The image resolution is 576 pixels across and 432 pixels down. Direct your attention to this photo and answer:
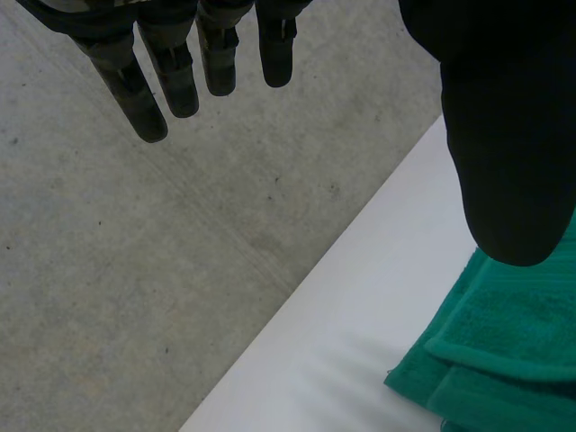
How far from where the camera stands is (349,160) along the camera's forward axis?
0.74 meters

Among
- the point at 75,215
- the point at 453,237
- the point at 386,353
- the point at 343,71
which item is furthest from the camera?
the point at 343,71

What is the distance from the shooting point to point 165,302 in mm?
577

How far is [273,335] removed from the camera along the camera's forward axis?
573mm

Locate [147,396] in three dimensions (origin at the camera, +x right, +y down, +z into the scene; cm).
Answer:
(-22.2, 27.9, 54.9)

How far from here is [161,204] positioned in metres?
0.59

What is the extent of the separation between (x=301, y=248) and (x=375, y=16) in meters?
0.58

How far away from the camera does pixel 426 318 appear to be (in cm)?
34.0

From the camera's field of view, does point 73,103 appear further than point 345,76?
No

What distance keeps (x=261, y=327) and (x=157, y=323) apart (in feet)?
0.58

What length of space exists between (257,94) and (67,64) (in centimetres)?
32.0

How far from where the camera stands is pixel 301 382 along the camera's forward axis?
0.41 meters

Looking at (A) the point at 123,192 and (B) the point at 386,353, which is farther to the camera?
(A) the point at 123,192

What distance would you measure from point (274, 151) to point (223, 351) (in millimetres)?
374

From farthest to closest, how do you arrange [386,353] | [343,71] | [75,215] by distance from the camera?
[343,71], [75,215], [386,353]

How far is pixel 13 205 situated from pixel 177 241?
9.51 inches

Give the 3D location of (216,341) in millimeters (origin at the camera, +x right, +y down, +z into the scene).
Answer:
(-123, 208, 598)

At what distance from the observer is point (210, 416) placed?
1.691ft

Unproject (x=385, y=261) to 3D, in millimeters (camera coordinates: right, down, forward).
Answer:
(133, 58, 485)

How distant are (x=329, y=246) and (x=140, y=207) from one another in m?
0.35

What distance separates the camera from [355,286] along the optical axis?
493 mm

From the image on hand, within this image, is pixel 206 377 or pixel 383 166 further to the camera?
pixel 383 166

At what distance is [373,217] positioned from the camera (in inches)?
25.67
